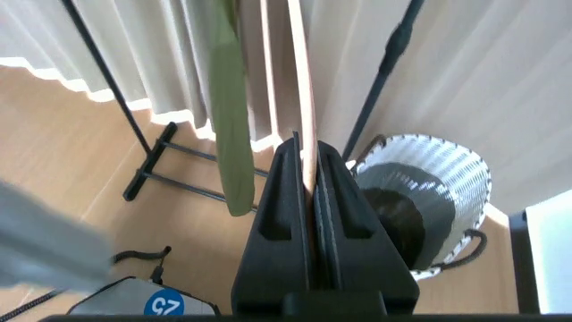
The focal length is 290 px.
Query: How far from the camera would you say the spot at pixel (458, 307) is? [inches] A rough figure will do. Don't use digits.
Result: Forty inches.
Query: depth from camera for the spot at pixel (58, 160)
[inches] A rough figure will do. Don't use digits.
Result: Forty-five inches.
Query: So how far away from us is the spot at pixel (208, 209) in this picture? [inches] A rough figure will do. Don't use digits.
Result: Forty-three inches.
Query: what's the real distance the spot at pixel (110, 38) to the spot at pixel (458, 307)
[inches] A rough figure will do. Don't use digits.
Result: Sixty-one inches.
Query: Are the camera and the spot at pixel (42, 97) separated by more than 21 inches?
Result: Yes.
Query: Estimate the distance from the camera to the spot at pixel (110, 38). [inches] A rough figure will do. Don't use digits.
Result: Thirty-nine inches.
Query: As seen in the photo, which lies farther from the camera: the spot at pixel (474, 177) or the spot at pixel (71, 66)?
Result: The spot at pixel (71, 66).
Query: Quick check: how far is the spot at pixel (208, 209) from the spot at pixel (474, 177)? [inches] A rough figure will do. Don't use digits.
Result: Thirty-four inches.
